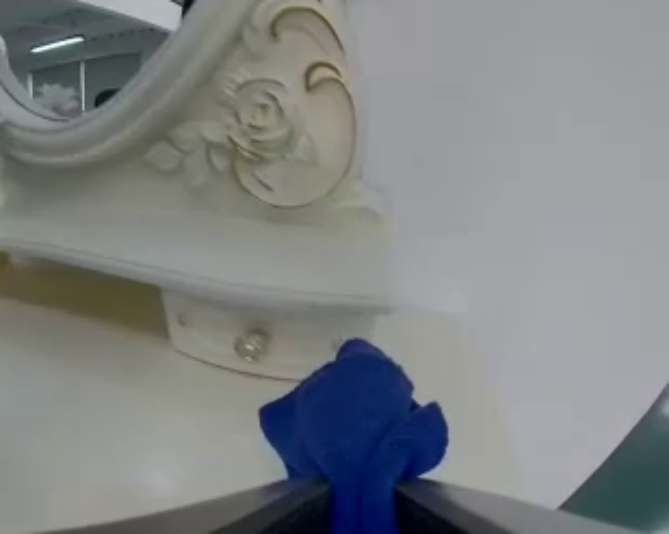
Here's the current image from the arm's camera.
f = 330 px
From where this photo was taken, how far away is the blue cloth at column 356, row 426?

Around 10.0 centimetres.

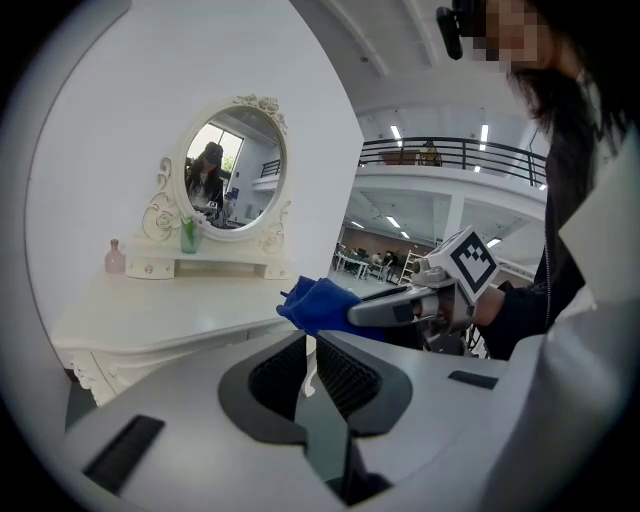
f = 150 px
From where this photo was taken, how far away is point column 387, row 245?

Around 518.6 centimetres.

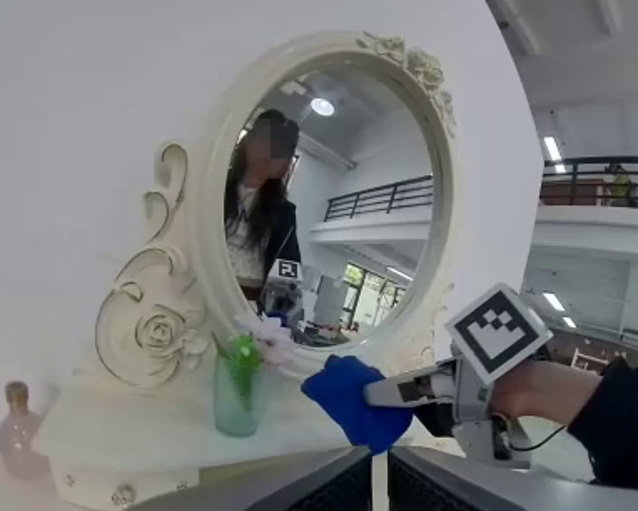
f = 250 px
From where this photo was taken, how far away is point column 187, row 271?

Around 32.9 centimetres.

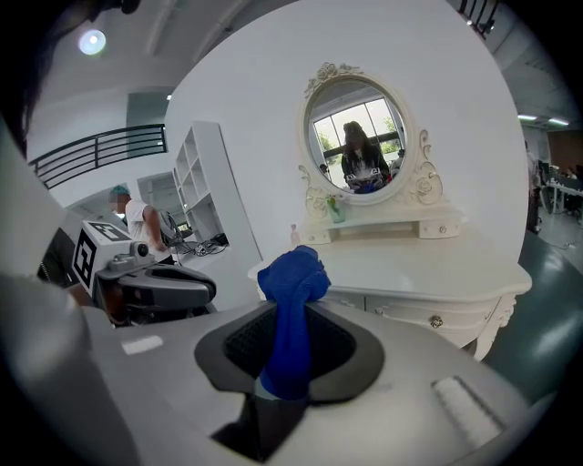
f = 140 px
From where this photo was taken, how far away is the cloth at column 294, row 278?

Around 11.1 centimetres.

